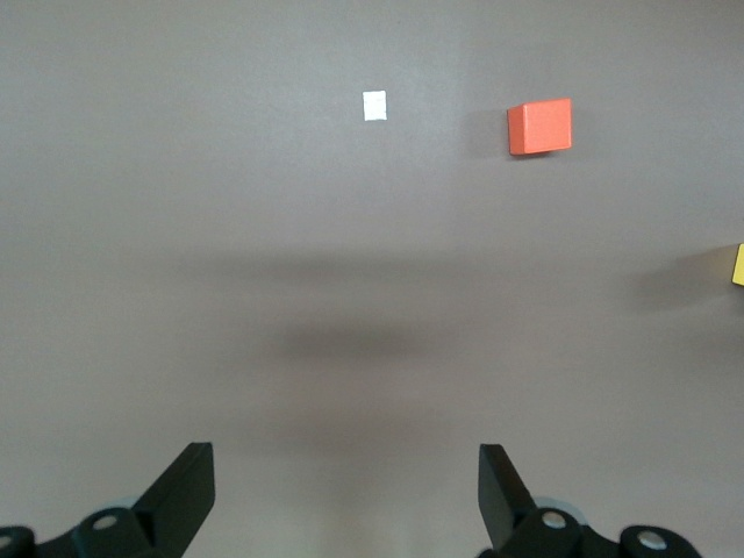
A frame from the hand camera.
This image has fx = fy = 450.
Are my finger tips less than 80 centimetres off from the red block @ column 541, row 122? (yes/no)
yes

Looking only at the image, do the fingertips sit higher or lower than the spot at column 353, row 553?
higher

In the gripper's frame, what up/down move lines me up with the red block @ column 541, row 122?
up: 20.1 centimetres

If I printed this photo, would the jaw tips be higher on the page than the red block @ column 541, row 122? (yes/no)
no

